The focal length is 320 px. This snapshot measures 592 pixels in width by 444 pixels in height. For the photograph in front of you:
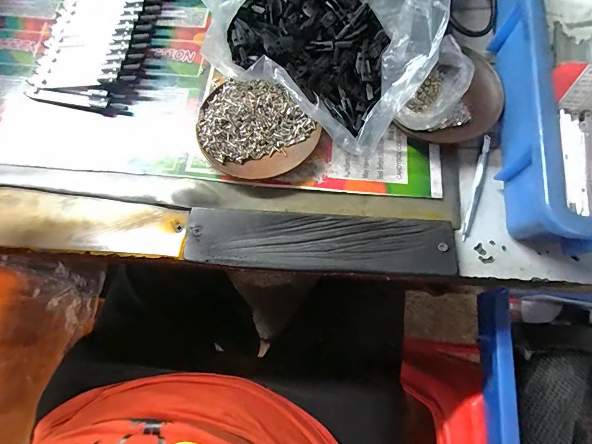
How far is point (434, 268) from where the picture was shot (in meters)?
0.266

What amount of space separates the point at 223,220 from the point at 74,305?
52.5 cm

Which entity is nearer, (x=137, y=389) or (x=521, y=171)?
(x=521, y=171)

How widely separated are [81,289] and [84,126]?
419 mm

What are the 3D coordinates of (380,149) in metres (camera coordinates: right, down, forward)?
(0.081, -0.070, 0.310)

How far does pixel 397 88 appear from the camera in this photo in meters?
0.270

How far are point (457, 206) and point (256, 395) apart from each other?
0.276 meters

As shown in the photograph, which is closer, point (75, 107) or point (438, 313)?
point (75, 107)

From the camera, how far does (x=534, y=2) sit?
0.260m

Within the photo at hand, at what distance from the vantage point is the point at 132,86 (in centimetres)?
33.4

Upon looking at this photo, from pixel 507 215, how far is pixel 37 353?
0.767 metres

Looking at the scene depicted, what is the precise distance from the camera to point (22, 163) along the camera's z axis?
0.316 m

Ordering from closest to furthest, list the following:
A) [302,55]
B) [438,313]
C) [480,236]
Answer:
[480,236] → [302,55] → [438,313]

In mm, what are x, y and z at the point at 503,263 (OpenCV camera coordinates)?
(176, 35, 276)

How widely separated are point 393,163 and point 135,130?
0.255 m

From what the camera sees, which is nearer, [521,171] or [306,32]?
[521,171]

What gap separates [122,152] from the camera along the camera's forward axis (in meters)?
0.311

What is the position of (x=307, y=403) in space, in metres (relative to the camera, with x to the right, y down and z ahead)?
(0.013, 0.207, 0.369)

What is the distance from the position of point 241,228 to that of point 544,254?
0.261 metres

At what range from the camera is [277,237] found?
10.97 inches

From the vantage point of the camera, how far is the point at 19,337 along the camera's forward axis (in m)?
0.565

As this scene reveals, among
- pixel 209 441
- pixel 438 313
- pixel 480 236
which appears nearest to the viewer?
pixel 209 441

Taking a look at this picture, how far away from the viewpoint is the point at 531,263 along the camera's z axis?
0.275m
